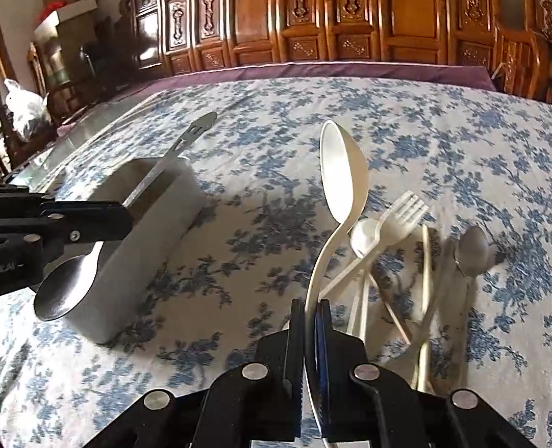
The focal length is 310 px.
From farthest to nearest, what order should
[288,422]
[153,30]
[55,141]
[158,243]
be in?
[153,30], [55,141], [158,243], [288,422]

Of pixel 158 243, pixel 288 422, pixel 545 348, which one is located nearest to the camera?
pixel 288 422

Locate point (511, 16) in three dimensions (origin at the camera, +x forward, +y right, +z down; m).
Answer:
(0.732, 0.851, -0.805)

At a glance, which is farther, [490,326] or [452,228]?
[452,228]

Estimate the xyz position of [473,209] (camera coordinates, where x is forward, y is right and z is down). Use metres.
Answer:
(0.262, 0.191, -0.016)

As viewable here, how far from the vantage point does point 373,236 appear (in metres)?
0.240

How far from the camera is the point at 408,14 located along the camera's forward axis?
0.915 metres

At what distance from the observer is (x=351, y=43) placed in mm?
1079

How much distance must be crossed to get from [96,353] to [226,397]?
0.744 ft

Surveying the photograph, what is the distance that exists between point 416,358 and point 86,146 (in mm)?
763

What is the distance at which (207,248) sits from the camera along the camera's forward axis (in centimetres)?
29.4

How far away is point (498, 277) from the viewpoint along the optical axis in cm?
20.3

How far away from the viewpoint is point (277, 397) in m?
0.072

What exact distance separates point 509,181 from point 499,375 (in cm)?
23.2

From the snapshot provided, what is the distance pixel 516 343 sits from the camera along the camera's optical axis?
16.0 cm

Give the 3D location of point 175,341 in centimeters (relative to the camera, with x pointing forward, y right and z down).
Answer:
(22.5, -8.0, 9.0)

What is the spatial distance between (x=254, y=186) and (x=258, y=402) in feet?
0.977

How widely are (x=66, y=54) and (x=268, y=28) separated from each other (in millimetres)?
1292

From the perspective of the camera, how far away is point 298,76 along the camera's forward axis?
101.4 cm

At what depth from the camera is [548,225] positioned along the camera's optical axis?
8.82 inches

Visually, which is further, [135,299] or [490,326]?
[135,299]

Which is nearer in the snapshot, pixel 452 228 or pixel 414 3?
pixel 452 228

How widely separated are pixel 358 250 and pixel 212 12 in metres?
1.514
